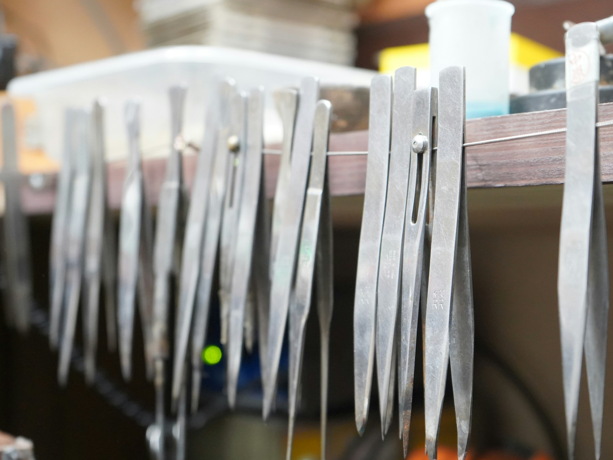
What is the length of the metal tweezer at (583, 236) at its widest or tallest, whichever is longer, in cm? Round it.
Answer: 15
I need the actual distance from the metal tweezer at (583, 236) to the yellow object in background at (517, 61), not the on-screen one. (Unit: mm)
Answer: 194
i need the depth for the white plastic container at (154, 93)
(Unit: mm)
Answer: 552
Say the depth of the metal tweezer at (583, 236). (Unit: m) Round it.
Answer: 0.34
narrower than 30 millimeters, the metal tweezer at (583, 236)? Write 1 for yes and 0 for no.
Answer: 1
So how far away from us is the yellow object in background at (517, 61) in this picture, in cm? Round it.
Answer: 51
